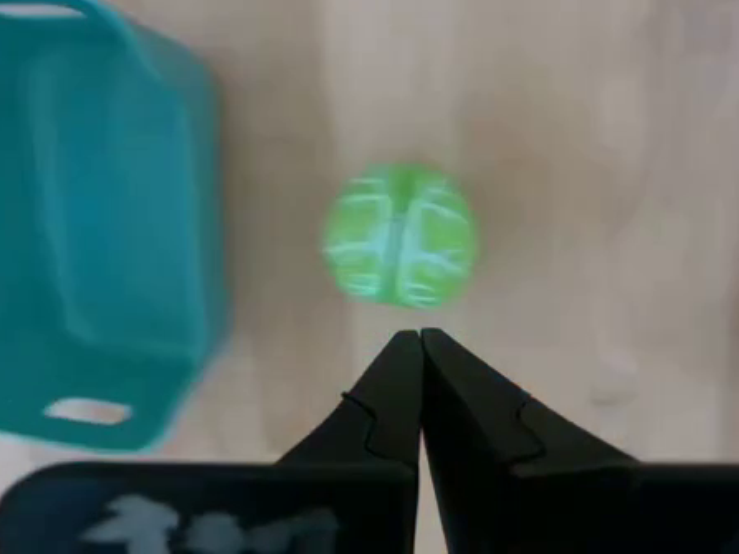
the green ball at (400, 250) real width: 4.9 centimeters
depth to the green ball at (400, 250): 16.7 centimeters
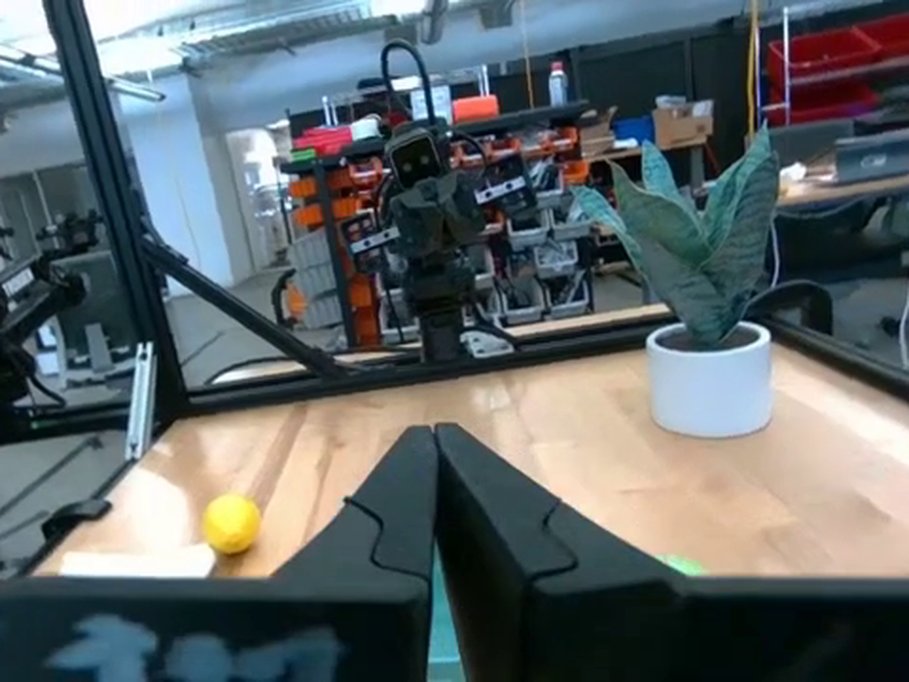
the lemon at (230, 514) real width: 4.1 centimeters
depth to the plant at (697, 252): 46.5 centimeters
